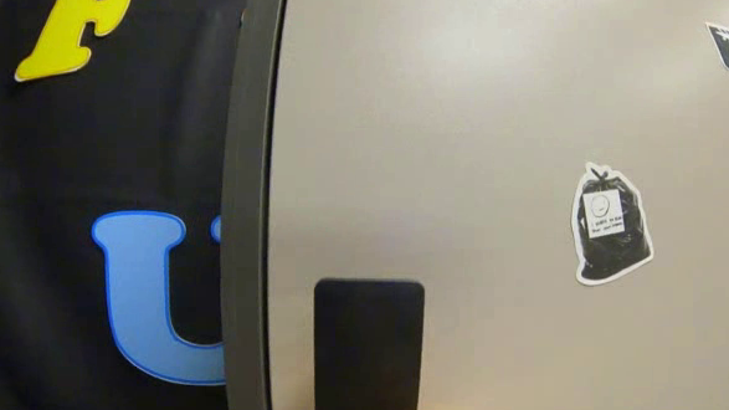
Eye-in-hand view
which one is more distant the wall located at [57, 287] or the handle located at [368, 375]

The wall.

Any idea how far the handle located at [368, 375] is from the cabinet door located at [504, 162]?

10.8 centimetres.

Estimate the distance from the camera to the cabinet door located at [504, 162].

15.7 centimetres.

